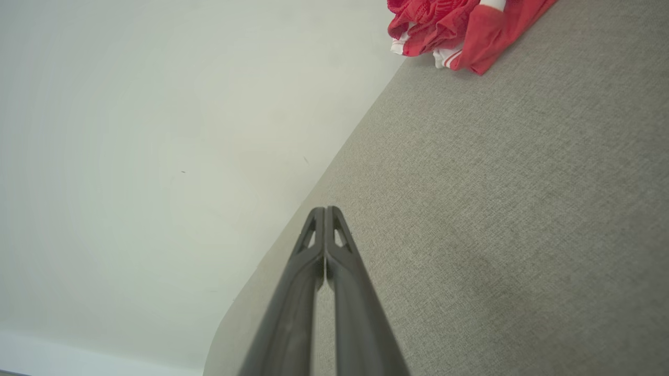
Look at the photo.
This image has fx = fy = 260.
Estimate the distance from the camera to the point at <133, 353>.
a) 94.0 centimetres
b) 202.6 centimetres
-> a
Does the point at <598, 192> appear deeper in the image than the point at <371, 132>?
a) No
b) Yes
-> a
Give an estimate of the distance between the point at <133, 353> and the point at <620, 172>.
a) 63.7 centimetres
b) 293.6 centimetres
c) 136.7 centimetres
-> c
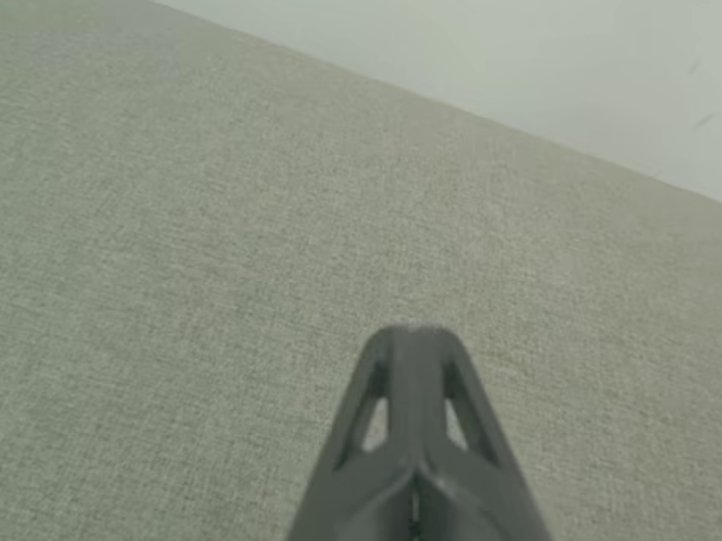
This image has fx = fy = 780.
Estimate the distance from the camera to the point at <687, 246>.
a) 38.7 centimetres
b) 291.8 centimetres
c) 148.9 centimetres
d) 76.0 centimetres
-> a
Does the point at <97, 438> appear deeper in the image than the point at <586, 186>?
a) Yes
b) No
-> b
Give an estimate of the distance between the point at <586, 186> and the point at <135, 500>.
a) 67.3 centimetres
b) 30.8 centimetres
-> b
